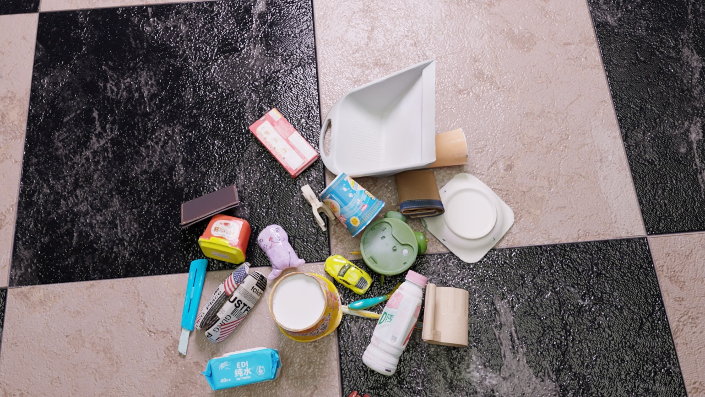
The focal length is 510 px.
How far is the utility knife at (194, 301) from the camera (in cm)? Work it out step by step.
Edge pixels: (199, 259), (182, 355)
Real span across the view ≈ 19.7 cm
Span in the image = √((199 - 182)² + (355 - 259)²) = 97 px
Depth = focal length × real span / span in the image = 510 × 19.7 / 97 = 103.6 cm
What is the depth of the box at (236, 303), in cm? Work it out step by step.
Edge pixels: (259, 271), (206, 337)
Real span across the view ≈ 16.8 cm
Span in the image = √((259 - 206)² + (337 - 271)²) = 85 px
Depth = focal length × real span / span in the image = 510 × 16.8 / 85 = 100.8 cm
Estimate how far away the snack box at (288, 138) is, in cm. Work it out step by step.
Edge pixels: (261, 116), (307, 167)
Real span across the view ≈ 15.1 cm
Span in the image = √((307 - 261)² + (167 - 116)²) = 69 px
Depth = focal length × real span / span in the image = 510 × 15.1 / 69 = 111.6 cm
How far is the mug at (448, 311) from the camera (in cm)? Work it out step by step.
Edge pixels: (445, 286), (445, 345)
Real span across the view ≈ 11.2 cm
Span in the image = 345 - 286 = 59 px
Depth = focal length × real span / span in the image = 510 × 11.2 / 59 = 96.8 cm
